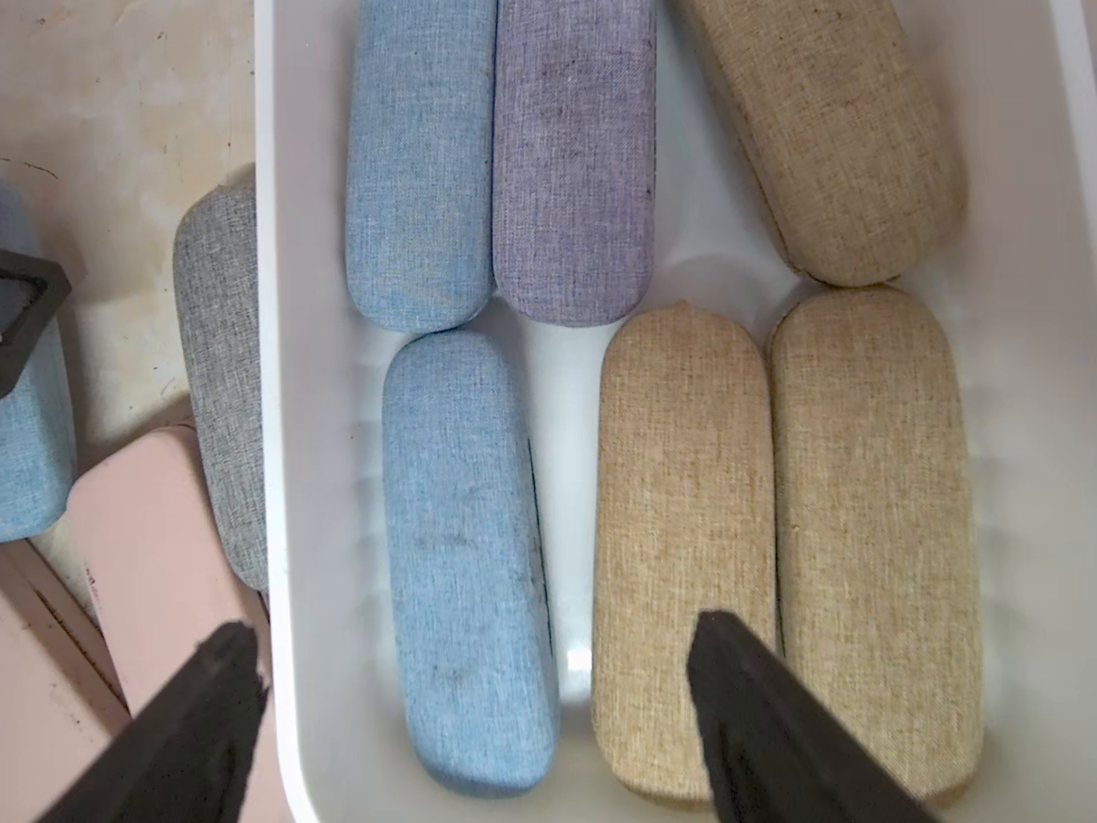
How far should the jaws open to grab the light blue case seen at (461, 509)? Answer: ~5.9 cm.
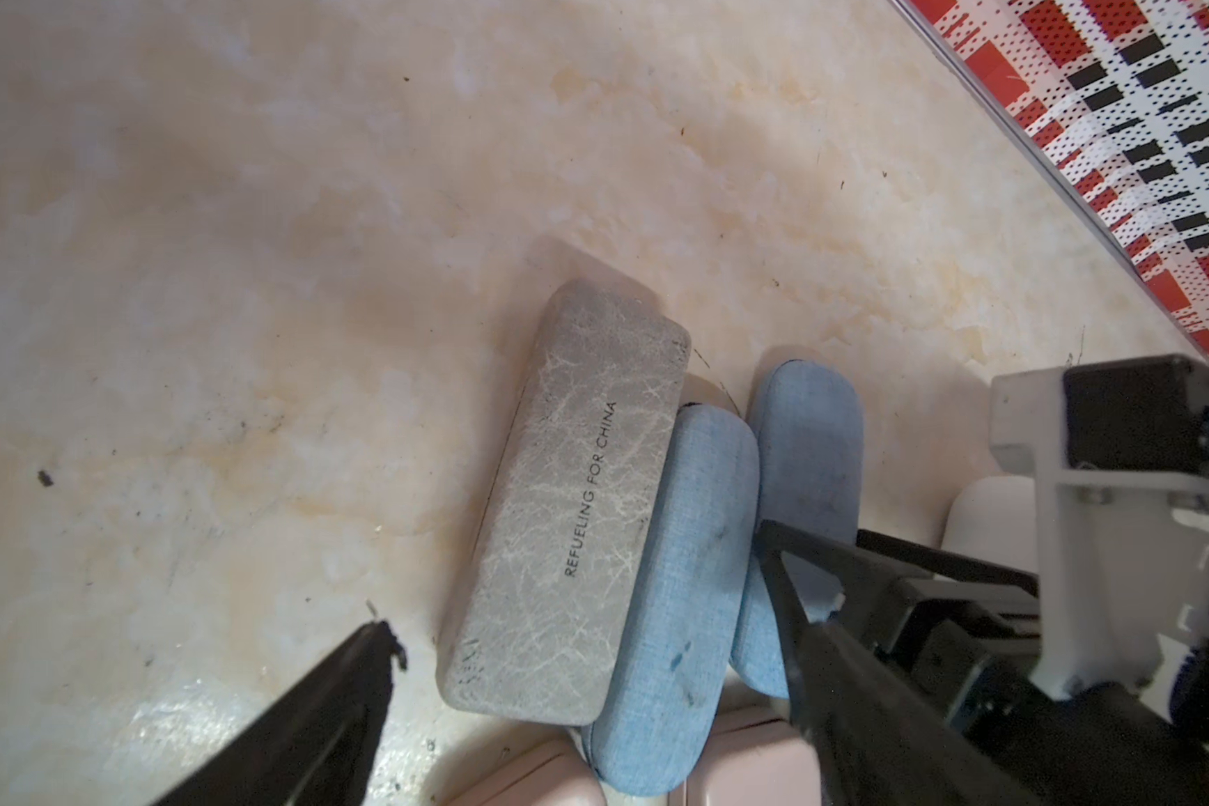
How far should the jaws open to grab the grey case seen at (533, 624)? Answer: ~6.6 cm.
